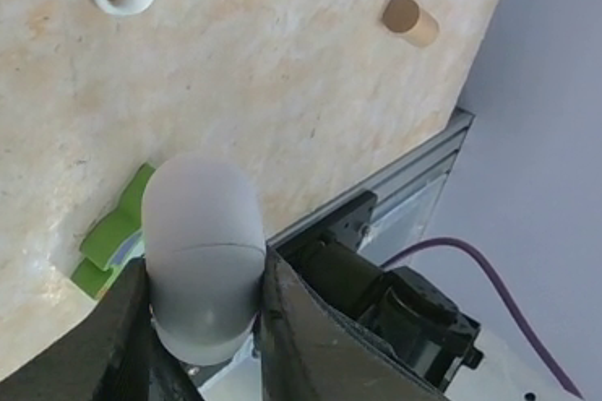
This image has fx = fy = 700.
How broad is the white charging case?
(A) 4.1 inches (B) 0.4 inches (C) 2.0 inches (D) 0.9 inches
(D) 0.9 inches

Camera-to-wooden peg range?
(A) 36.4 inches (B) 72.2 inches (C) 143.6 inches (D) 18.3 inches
(D) 18.3 inches

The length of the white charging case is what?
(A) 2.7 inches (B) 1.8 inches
(B) 1.8 inches

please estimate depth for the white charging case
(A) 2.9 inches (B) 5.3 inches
(B) 5.3 inches

